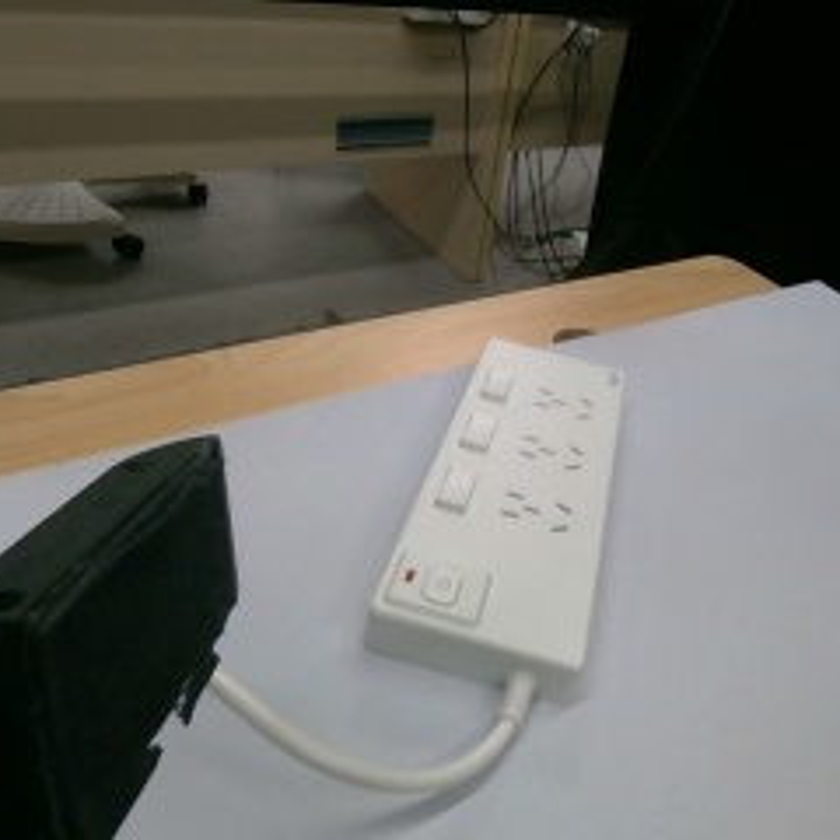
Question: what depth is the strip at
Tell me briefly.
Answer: About 0.345 m from the camera.

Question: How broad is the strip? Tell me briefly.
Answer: 0.085 m or so.

